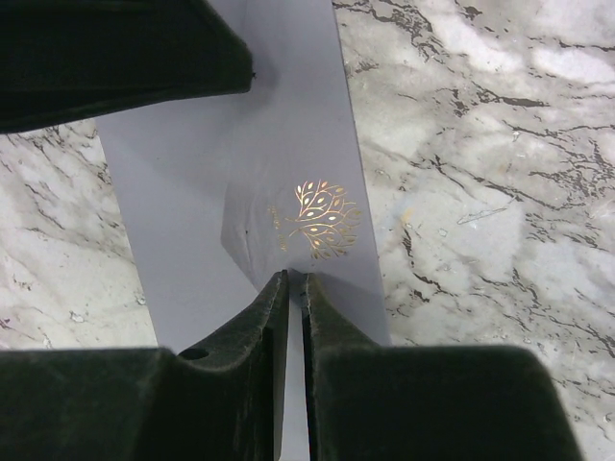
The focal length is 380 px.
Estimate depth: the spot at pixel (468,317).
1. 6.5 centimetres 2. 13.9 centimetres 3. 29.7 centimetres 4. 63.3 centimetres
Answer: 2.
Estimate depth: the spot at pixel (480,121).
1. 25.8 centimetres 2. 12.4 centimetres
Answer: 2.
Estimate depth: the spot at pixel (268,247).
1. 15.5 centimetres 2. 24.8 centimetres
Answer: 1.
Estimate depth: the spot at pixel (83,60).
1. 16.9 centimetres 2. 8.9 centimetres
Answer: 2.
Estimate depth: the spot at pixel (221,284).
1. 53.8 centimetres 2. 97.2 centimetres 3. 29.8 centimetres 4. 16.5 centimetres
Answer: 4.
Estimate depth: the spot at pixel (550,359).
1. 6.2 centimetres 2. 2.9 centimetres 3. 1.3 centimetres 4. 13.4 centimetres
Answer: 4.
